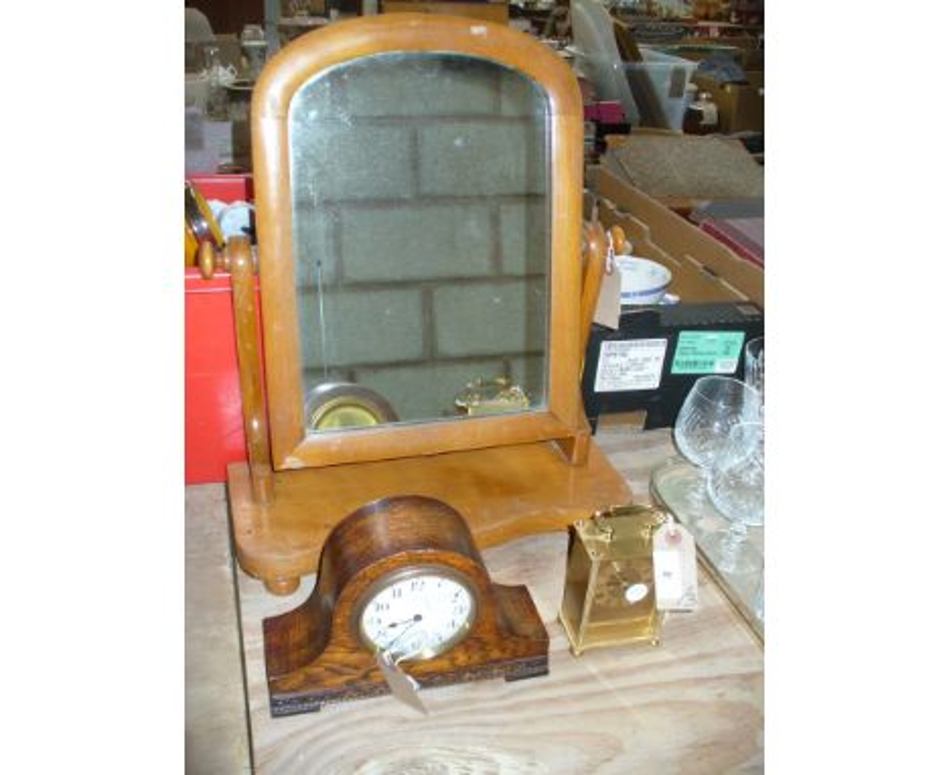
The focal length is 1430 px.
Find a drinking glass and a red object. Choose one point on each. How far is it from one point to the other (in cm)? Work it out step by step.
Drinking glass: pixel (739, 498), depth ≈ 158.7 cm
Red object: pixel (213, 358), depth ≈ 155.3 cm
Offset in the image plane ≈ 59.8 cm
Depth offset = 158.7 - 155.3 = 3.4 cm
Total distance = √(offset in the image plane² + depth offset²) = √(59.8² + 3.4²) = 59.9 cm
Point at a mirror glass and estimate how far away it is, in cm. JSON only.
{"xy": [422, 240], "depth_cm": 149.3}
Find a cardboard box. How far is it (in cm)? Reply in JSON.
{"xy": [676, 246], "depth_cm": 198.9}
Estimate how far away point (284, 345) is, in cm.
142.0
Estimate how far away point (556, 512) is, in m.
1.519
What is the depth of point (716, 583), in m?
1.515
